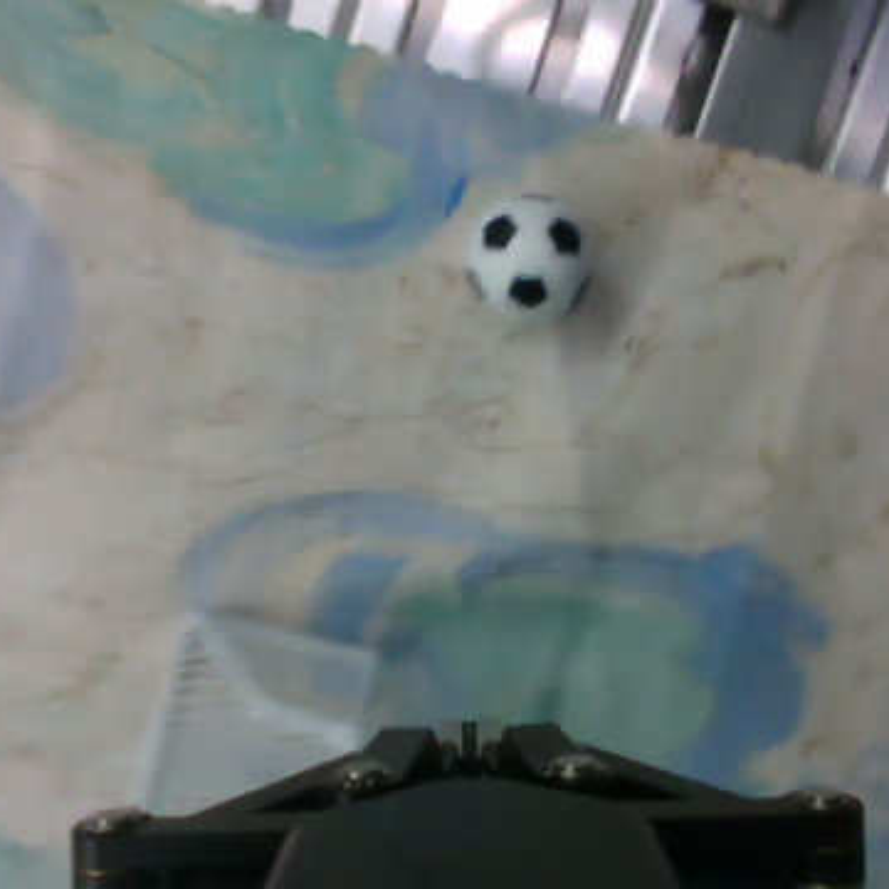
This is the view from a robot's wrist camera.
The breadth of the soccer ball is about 0.031 m.
